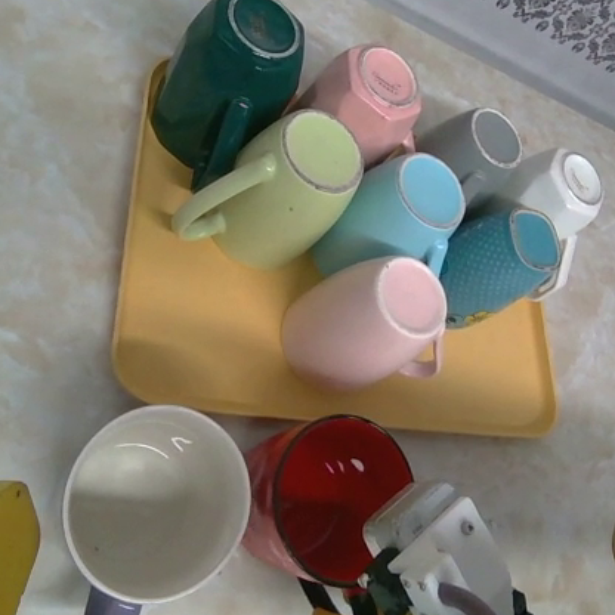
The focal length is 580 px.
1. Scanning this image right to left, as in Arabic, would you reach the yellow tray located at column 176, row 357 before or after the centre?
After
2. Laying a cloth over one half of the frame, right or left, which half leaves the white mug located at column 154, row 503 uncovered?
Right
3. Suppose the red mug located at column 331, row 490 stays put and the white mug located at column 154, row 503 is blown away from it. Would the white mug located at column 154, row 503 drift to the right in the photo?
No
